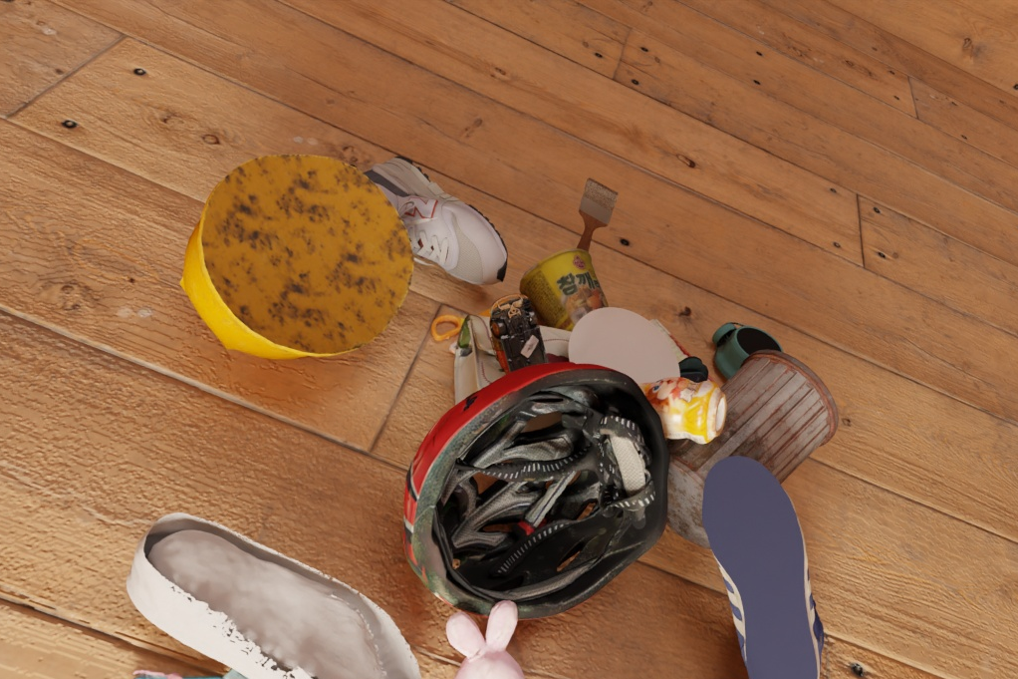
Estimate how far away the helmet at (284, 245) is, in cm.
92.8
